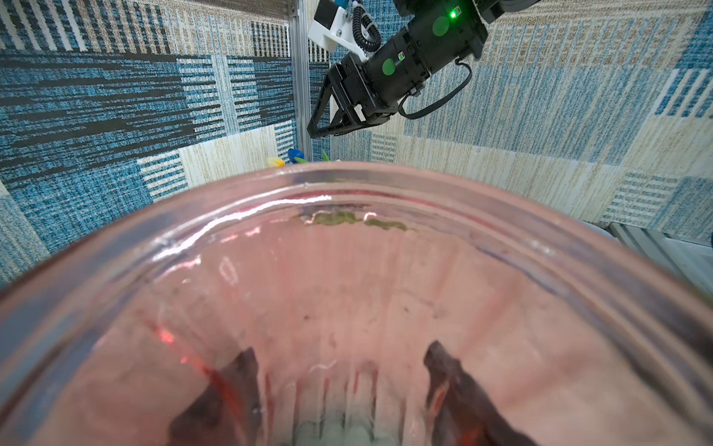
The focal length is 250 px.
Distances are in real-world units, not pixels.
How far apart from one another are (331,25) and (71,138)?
0.38m

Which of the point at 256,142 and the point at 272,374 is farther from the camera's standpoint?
the point at 256,142

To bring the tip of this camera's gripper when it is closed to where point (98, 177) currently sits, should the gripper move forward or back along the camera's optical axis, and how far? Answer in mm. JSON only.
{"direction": "forward", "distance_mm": 287}

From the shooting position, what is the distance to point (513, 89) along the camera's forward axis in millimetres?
479

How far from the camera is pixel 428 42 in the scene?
265 mm

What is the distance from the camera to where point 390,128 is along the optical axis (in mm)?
629

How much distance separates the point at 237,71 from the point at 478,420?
641 millimetres

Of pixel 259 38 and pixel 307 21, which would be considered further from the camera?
pixel 307 21

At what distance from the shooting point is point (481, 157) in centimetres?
55.4

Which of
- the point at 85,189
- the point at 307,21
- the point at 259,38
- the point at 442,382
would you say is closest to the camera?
the point at 442,382

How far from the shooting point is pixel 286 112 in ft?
2.27

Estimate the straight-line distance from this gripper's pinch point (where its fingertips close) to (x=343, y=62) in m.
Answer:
0.28

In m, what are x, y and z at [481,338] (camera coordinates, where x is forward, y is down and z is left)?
(0.069, 0.032, -0.038)

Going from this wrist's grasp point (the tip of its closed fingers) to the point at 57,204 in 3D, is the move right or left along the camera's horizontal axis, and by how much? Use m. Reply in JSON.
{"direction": "left", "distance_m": 0.398}

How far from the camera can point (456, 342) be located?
72 mm

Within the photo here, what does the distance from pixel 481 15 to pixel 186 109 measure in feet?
1.59

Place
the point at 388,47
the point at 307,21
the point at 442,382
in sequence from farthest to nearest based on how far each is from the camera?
the point at 307,21
the point at 388,47
the point at 442,382

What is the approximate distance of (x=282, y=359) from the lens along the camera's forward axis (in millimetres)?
83

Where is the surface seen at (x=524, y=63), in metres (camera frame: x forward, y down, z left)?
(0.455, -0.259, -0.332)

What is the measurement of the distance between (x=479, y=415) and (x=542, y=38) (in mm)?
585

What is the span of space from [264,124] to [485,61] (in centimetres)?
50.4

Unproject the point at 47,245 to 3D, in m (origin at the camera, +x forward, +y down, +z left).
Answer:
(0.348, 0.039, 0.412)

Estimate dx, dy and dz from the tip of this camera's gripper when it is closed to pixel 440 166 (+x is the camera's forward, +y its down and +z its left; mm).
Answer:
(512, -163, -238)

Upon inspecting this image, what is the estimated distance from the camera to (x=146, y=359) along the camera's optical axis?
6.3cm

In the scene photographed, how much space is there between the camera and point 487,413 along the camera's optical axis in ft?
0.19

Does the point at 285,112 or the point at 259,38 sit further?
the point at 285,112

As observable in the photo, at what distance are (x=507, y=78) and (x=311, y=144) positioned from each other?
50.2 cm
